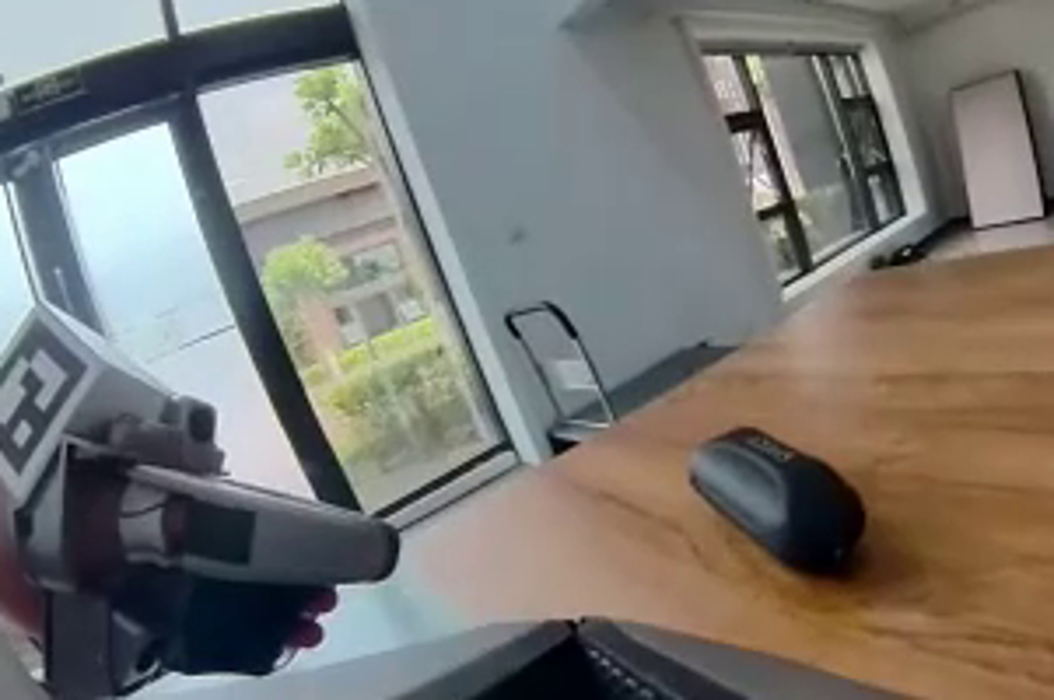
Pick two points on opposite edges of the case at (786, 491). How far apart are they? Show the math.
Real size: about 6.3 cm
Edges: (750, 535), (815, 457)
Size in the image = sqrt((815 - 750)^2 + (535 - 457)^2) = 102 px
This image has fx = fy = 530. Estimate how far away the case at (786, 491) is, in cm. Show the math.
Distance = focal length * real size / size in the image = 530 * 6.3 / 102 = 32.7 cm
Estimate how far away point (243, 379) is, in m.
2.19
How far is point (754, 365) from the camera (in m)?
0.64
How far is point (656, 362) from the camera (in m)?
2.93
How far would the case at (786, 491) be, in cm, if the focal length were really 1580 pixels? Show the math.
Distance = focal length * real size / size in the image = 1580 * 6.3 / 102 = 97.6 cm
